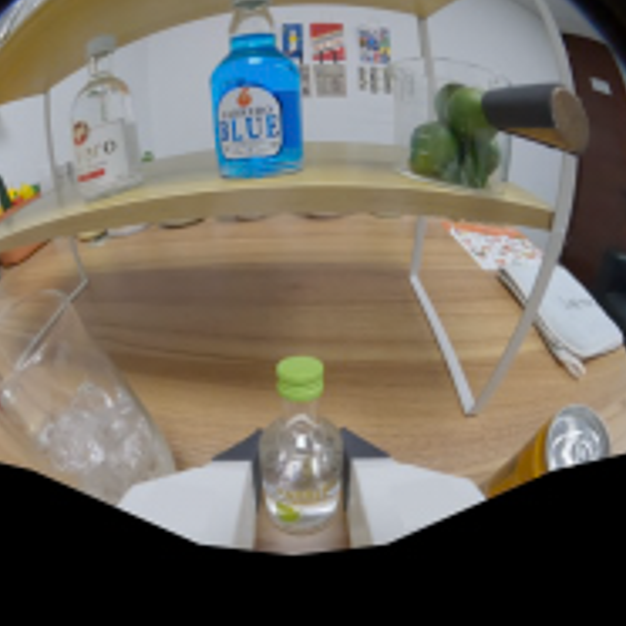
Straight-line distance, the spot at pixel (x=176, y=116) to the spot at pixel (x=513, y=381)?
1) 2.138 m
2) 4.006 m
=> 1
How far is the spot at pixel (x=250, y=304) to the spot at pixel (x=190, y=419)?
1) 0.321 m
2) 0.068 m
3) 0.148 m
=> 3
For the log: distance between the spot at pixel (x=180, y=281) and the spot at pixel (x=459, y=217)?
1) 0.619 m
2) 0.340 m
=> 2
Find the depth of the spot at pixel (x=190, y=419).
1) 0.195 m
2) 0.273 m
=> 1
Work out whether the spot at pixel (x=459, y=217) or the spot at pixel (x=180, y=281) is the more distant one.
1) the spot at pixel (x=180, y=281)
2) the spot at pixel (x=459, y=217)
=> 1
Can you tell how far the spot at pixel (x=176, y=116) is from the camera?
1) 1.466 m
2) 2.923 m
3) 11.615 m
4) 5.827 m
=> 1
